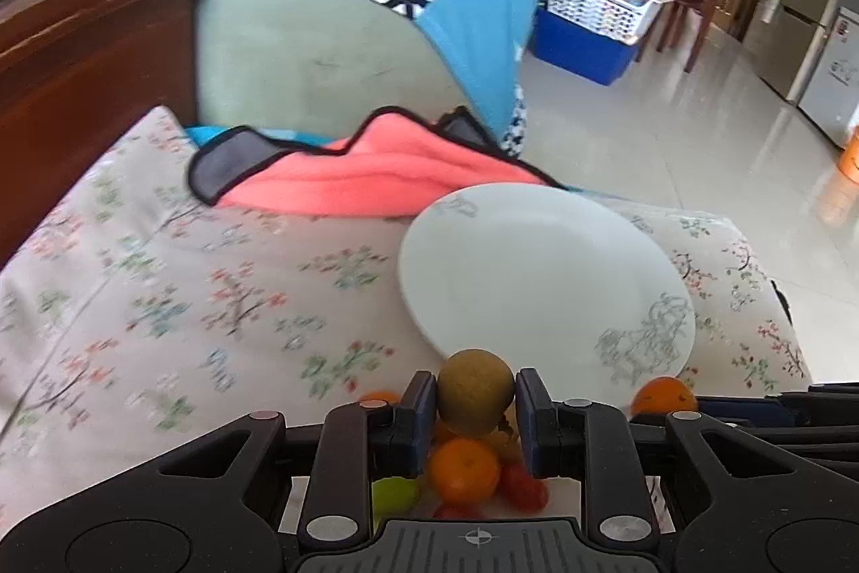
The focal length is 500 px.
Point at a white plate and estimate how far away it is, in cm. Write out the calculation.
Pixel: (540, 277)
Edge pixels: (406, 232), (691, 347)
Apparent span = sqrt((691 - 406)**2 + (347 - 232)**2) = 307 px
True span ~ 20.4 cm
Distance = focal length * true span / apparent span = 500 * 20.4 / 307 = 33.2 cm
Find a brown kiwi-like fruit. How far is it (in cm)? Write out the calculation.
Pixel: (473, 377)
Edge pixels: (475, 349), (475, 437)
Apparent span = 437 - 349 = 88 px
True span ~ 2.6 cm
Distance = focal length * true span / apparent span = 500 * 2.6 / 88 = 14.8 cm
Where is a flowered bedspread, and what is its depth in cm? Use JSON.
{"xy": [149, 317], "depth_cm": 25.0}
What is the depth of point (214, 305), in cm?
26.9
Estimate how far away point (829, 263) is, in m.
1.223
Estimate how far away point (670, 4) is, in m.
2.446
